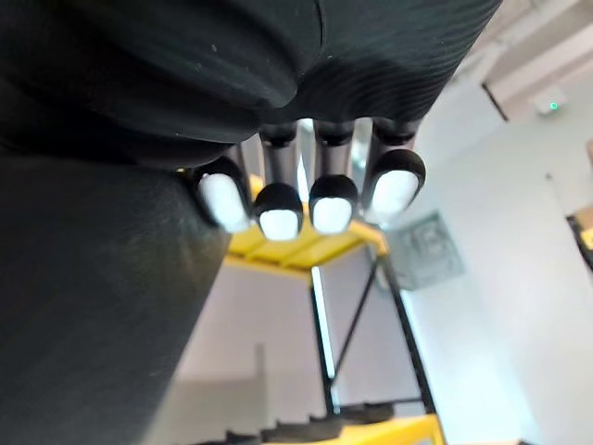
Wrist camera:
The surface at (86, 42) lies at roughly 3.9 centimetres from the camera.
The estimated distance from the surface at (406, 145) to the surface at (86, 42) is 10.1 centimetres.
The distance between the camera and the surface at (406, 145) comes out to 10.7 centimetres.
